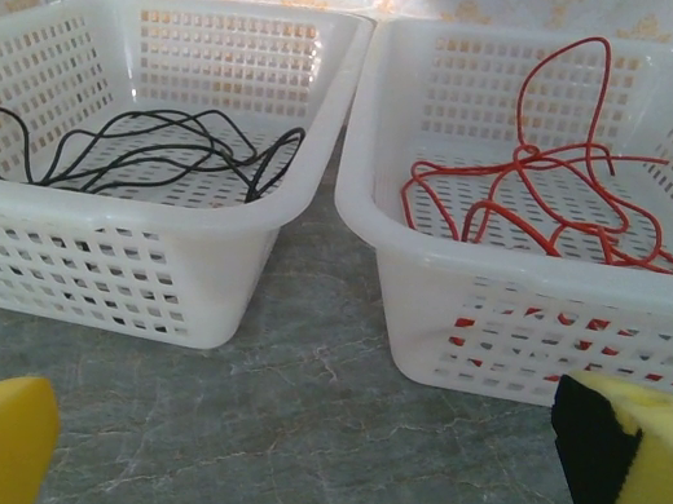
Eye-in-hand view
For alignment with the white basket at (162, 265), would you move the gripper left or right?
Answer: Left
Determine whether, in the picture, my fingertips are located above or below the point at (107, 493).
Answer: Above
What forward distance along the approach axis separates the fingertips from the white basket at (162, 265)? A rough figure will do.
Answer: Approx. 4 inches
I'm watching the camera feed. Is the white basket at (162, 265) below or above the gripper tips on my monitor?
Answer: Above
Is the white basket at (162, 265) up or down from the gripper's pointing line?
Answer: Down
